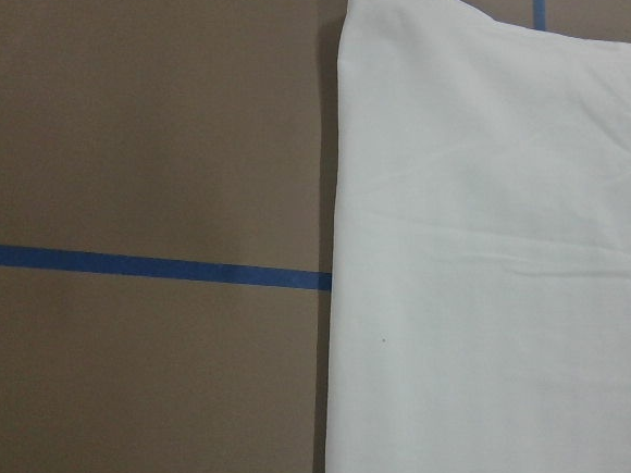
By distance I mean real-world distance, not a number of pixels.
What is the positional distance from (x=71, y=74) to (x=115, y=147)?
0.148ft

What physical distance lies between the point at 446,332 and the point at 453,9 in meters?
0.204

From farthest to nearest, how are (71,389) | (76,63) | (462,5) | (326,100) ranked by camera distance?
(462,5)
(326,100)
(76,63)
(71,389)

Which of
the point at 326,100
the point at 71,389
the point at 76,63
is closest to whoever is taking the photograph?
the point at 71,389

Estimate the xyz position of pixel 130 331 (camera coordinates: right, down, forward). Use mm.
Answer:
(-92, 47, 255)

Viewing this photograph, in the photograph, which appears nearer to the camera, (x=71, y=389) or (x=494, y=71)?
(x=71, y=389)

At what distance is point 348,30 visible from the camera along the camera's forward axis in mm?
300

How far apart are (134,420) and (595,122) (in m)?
0.339

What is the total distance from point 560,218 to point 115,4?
0.295 m

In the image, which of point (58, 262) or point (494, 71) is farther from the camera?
point (494, 71)

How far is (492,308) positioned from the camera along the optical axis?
0.991 feet

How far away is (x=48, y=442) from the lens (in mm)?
240

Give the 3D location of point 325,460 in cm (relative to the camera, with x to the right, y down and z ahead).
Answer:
(0.5, 11.6, 26.4)

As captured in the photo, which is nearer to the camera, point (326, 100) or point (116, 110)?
point (116, 110)

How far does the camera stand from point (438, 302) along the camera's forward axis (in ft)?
0.964

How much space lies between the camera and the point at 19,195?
9.97 inches

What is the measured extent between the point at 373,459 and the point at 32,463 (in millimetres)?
166

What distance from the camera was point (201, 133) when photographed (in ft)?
0.915

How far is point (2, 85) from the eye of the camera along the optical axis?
0.259 meters

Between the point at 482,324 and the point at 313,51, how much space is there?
0.629 feet

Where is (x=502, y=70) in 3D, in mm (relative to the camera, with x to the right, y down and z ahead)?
(122, -109, 327)

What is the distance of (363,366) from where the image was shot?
27.5 centimetres

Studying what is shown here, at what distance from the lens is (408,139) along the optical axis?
30.3 cm
